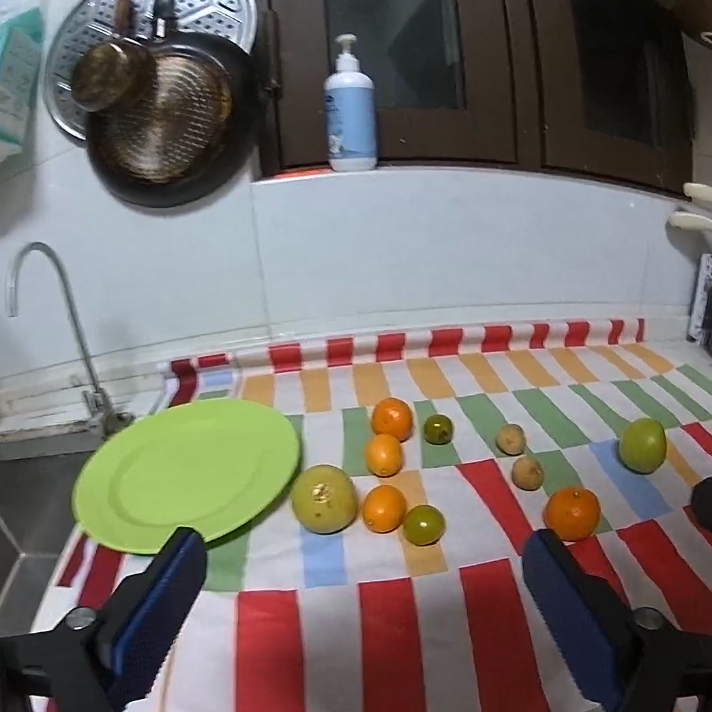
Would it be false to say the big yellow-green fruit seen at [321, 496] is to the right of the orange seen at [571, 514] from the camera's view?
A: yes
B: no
A: yes
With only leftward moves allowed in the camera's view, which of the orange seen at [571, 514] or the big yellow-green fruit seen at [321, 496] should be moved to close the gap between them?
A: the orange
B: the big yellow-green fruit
A: the orange
